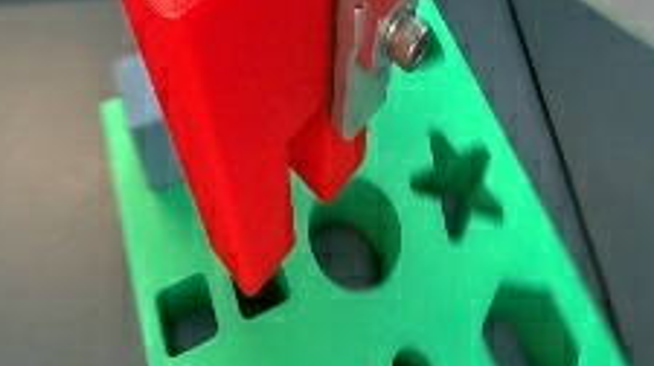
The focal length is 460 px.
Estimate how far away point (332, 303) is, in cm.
23.8
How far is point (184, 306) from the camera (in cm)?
25.6
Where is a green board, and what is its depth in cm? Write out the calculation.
Pixel: (478, 364)
Edges: (150, 364), (551, 227)
Span in the image = sqrt((551 - 150)^2 + (364 - 227)^2) = 424 px
Actual span: about 23.0 cm
Distance from the camera = focal length * actual span / span in the image = 460 * 23.0 / 424 = 25.0 cm
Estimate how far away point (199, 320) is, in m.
0.267
